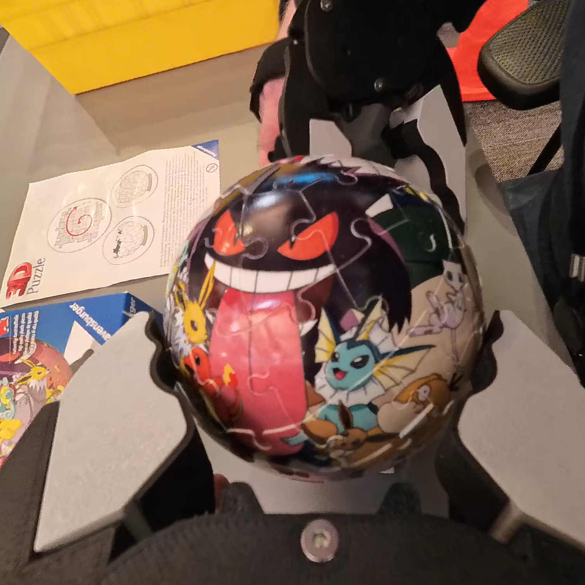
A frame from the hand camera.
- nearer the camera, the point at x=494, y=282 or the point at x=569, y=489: The point at x=569, y=489.
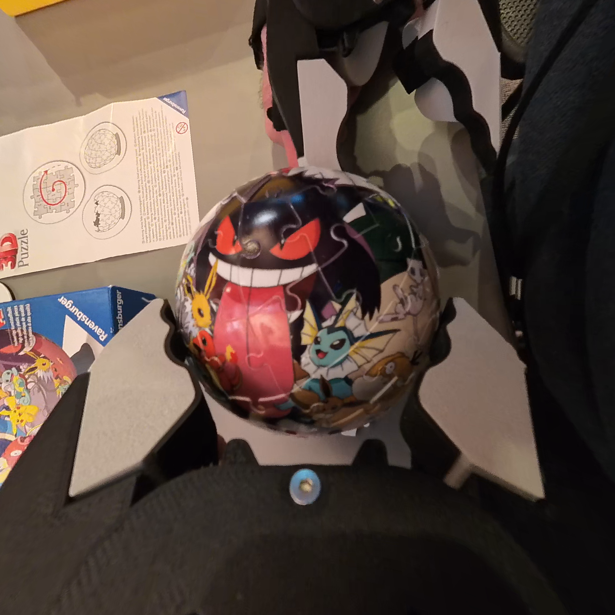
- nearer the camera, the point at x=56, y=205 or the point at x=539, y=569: The point at x=539, y=569.
